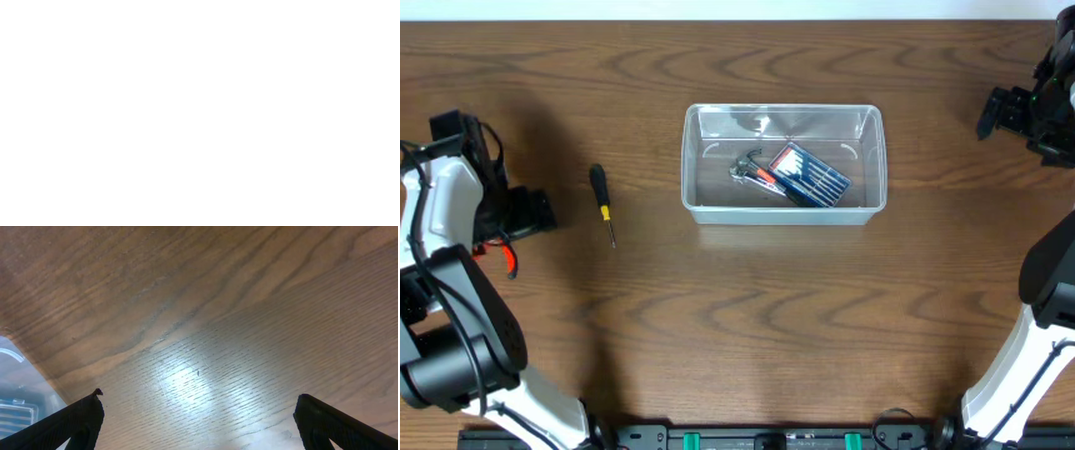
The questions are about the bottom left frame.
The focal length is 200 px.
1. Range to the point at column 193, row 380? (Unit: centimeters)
24.4 centimeters.
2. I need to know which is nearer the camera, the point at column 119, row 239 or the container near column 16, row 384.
The point at column 119, row 239.
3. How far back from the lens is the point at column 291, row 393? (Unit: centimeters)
24.8 centimeters.
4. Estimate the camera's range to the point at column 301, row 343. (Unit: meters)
0.225 meters.
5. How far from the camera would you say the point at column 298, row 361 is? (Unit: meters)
0.233 meters.
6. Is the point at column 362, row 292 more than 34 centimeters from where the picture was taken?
No.
